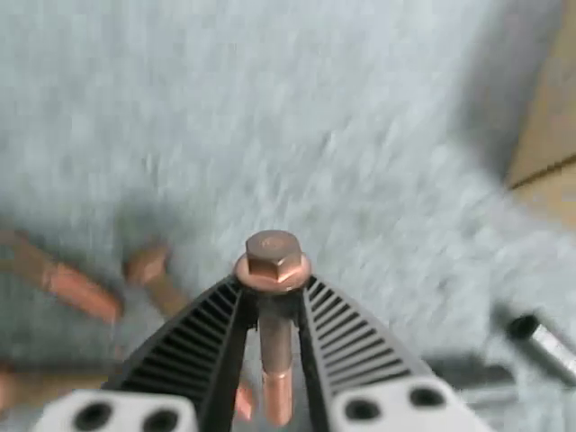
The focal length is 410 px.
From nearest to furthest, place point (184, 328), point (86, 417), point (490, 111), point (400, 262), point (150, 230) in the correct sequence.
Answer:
1. point (86, 417)
2. point (184, 328)
3. point (150, 230)
4. point (400, 262)
5. point (490, 111)

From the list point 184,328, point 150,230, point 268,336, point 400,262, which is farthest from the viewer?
point 400,262

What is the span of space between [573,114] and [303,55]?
134mm

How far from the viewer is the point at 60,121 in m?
0.173

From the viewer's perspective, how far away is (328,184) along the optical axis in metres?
0.193

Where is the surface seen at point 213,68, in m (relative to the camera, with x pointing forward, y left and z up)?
(0.195, 0.036, 0.070)

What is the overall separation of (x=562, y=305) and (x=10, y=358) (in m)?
0.244

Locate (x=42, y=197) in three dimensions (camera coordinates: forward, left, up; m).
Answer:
(0.163, 0.099, 0.007)

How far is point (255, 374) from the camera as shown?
162mm

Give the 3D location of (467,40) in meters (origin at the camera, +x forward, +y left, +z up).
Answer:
(0.235, -0.103, 0.101)

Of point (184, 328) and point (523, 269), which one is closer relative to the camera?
point (184, 328)

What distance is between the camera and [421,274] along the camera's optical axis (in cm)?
19.1

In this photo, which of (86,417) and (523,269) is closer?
(86,417)

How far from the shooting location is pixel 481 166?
21.5 centimetres

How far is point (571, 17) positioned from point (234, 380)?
0.991 feet

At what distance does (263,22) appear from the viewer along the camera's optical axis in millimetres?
207

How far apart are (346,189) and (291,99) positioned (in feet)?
0.171

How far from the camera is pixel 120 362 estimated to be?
15.3 centimetres

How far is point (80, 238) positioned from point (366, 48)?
0.552 ft

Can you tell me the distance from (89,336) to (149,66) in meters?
0.120

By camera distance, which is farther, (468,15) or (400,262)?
(468,15)

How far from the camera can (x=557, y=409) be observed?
187mm

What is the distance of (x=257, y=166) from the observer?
18.7 centimetres
